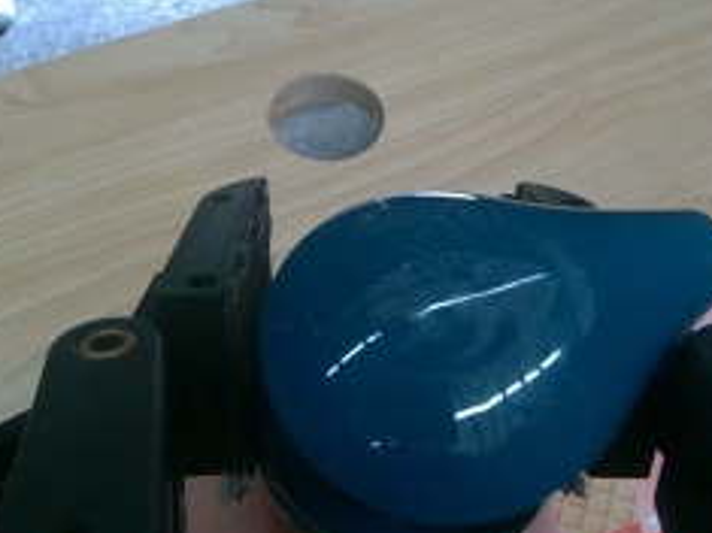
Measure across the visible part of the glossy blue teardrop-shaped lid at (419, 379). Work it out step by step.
Real span ≈ 4.3 cm
Endpoints: (261, 368), (636, 396)
Span in pixels = sqrt((636 - 261)^2 + (396 - 368)^2) = 376 px
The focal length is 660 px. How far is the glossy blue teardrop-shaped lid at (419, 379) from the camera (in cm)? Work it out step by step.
Distance from the camera = focal length * real span / span in pixels = 660 * 4.3 / 376 = 7.5 cm
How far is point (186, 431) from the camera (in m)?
0.078
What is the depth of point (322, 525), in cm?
7.7
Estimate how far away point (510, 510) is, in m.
0.069
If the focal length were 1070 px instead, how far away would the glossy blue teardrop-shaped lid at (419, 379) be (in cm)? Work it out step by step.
Distance from the camera = focal length * real span / span in pixels = 1070 * 4.3 / 376 = 12.2 cm
